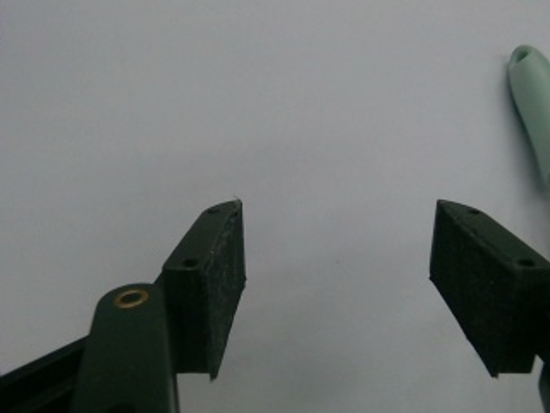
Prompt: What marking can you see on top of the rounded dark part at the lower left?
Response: A brass-coloured ring

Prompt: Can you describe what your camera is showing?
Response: Two dark gripper fingers are held apart over a plain pale surface, with part of a pale green, rounded-end object at the right edge.

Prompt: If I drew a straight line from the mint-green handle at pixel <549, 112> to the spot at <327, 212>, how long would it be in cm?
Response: 13.1

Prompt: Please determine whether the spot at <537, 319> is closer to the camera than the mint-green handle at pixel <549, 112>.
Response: yep

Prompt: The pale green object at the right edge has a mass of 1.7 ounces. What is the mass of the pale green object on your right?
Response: 1.7 ounces

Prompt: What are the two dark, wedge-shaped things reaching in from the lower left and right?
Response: Your gripper's fingers

